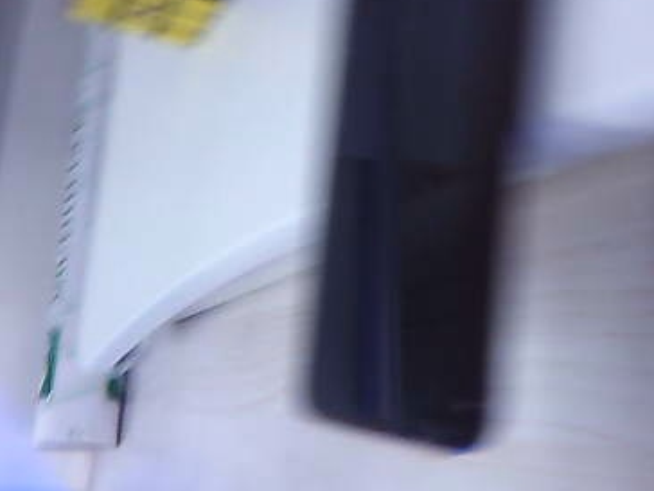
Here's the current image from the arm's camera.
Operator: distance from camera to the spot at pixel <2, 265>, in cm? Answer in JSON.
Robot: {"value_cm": 81.9}
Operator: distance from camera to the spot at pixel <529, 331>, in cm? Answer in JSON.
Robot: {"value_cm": 20.9}
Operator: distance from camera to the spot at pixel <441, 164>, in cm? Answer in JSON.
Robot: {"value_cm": 14.6}
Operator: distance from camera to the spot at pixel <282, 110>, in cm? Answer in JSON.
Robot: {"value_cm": 26.6}
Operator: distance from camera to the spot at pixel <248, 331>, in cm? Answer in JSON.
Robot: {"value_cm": 41.5}
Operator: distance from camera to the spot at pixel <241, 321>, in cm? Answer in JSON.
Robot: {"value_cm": 42.8}
